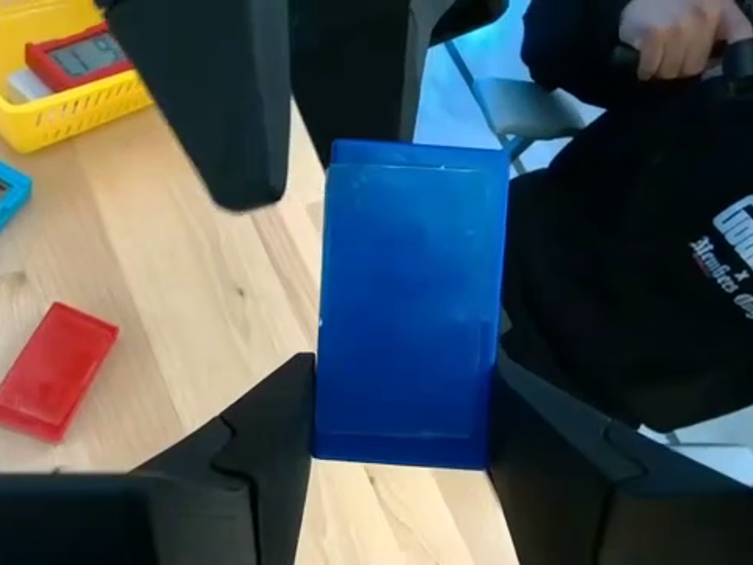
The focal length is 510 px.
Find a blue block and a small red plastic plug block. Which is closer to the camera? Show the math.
Blue block: at (414, 195), depth ≈ 9.5 cm
Small red plastic plug block: at (32, 407), depth ≈ 23.2 cm
Compare the depths: 9.5 < 23.2
Answer: blue block
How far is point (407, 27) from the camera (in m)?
0.119
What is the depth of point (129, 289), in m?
0.291
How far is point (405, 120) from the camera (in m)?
0.118
